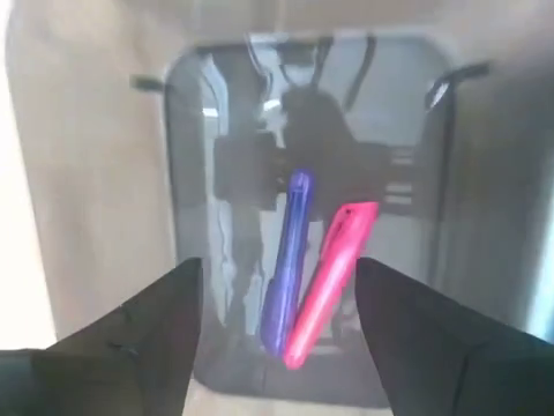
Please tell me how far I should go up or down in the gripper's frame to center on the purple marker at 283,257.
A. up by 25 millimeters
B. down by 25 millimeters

B

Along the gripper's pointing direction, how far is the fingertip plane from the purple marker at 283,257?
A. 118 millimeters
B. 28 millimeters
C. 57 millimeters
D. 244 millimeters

C

